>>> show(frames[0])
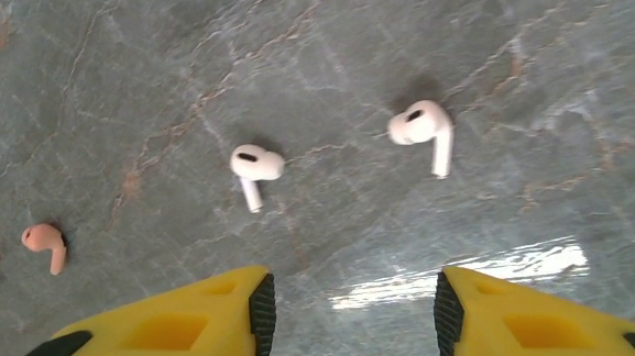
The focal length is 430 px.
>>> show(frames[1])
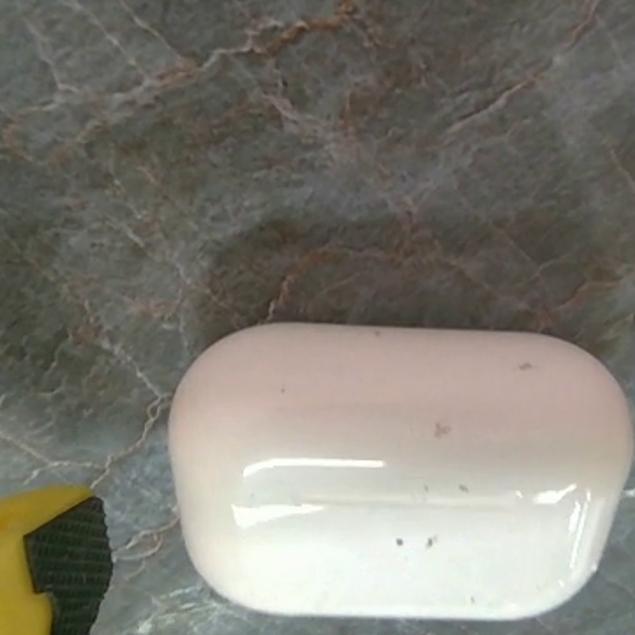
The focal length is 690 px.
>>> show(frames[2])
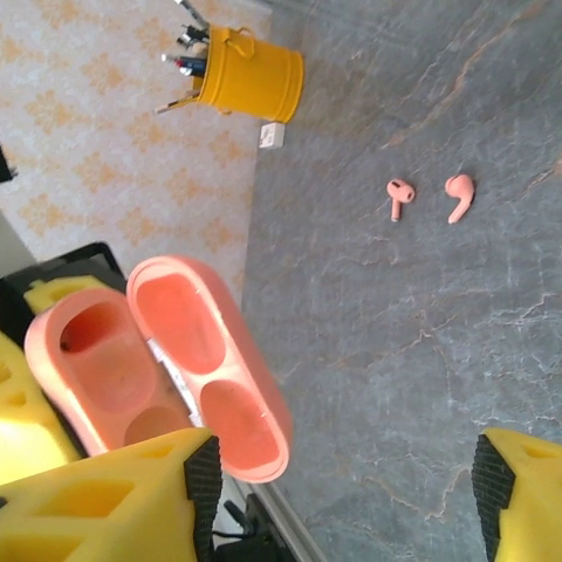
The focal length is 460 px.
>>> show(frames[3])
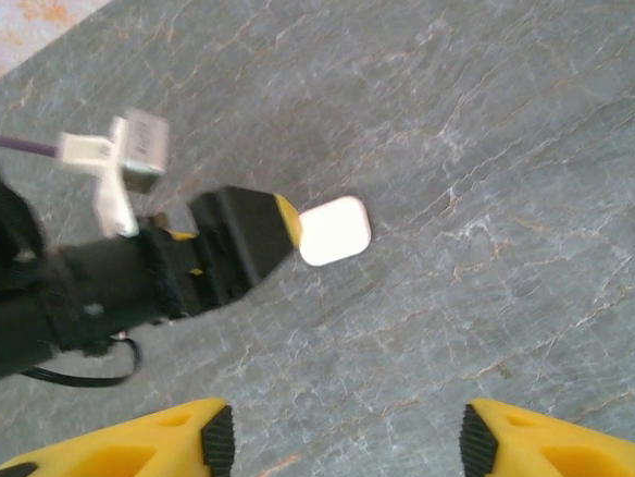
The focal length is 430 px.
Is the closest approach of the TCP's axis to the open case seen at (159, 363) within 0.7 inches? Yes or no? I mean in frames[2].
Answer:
No.
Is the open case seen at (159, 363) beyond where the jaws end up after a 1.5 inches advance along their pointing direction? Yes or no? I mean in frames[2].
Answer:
No.
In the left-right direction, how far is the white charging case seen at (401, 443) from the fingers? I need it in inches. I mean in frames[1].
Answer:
Close to 0.1 inches left.
